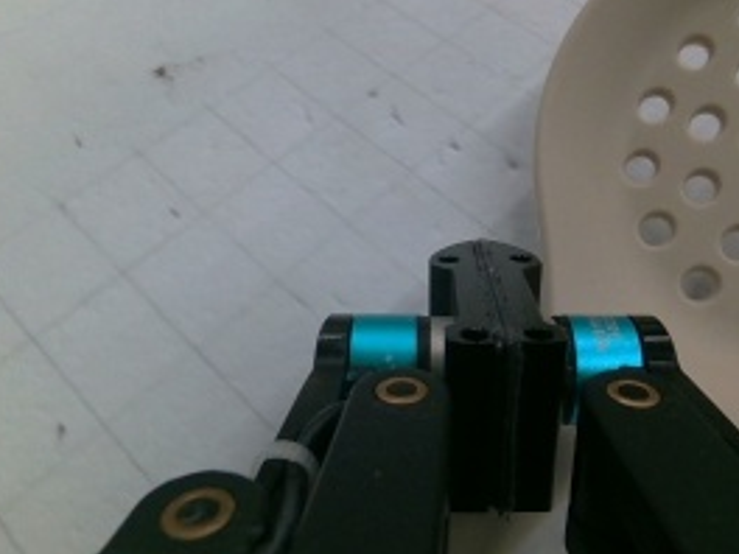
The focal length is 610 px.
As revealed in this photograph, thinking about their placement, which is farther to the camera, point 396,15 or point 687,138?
point 396,15

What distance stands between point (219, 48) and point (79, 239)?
6.2 centimetres

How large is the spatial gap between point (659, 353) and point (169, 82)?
0.129 m

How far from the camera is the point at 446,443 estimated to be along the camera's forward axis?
0.201 feet

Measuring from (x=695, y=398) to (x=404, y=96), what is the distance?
102 mm

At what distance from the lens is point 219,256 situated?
126 mm

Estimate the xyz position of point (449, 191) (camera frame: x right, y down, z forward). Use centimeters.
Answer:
(1.8, -1.9, 13.3)

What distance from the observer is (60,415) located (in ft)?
0.363

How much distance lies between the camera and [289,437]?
71 mm

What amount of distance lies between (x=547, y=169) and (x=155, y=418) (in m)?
0.080

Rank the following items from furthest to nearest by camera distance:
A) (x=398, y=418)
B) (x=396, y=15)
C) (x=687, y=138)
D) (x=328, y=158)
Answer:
(x=396, y=15), (x=328, y=158), (x=687, y=138), (x=398, y=418)

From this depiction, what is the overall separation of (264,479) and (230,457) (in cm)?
4.6

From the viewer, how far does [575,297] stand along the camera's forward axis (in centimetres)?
9.9

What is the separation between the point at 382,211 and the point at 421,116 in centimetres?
3.0

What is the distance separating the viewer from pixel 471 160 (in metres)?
0.138

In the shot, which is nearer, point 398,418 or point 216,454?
point 398,418

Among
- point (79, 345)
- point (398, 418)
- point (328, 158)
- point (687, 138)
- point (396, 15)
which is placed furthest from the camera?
point (396, 15)

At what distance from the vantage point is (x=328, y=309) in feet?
0.392

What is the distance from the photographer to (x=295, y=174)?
0.448 feet

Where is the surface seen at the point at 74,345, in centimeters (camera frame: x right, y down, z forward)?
(-5.4, 1.3, 11.7)

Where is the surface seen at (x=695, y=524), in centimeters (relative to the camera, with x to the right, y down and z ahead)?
(2.7, 2.1, 4.9)

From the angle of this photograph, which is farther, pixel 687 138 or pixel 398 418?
pixel 687 138

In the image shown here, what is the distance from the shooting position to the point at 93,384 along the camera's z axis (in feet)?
0.372
